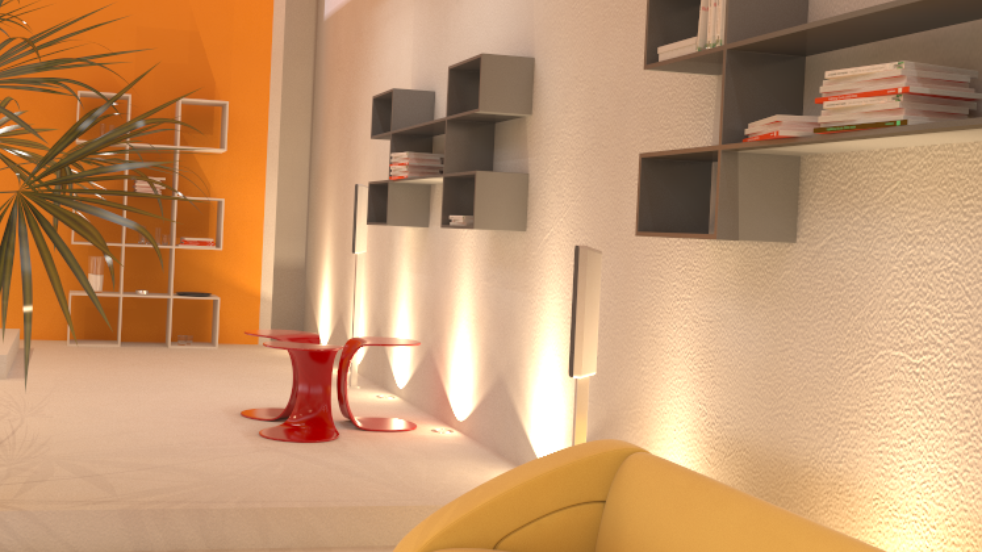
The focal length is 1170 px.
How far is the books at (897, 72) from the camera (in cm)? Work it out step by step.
Edge pixels: (826, 71), (971, 76)
Actual size ~ 33.6 cm
Size in the image = sqrt((971 - 826)**2 + (76 - 71)**2) = 145 px
Distance = focal length * actual size / size in the image = 1170 * 33.6 / 145 = 271.1 cm
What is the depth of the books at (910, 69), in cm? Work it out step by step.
Edge pixels: (827, 70), (976, 73)
Actual size ~ 34.4 cm
Size in the image = sqrt((976 - 827)**2 + (73 - 70)**2) = 149 px
Distance = focal length * actual size / size in the image = 1170 * 34.4 / 149 = 270.1 cm
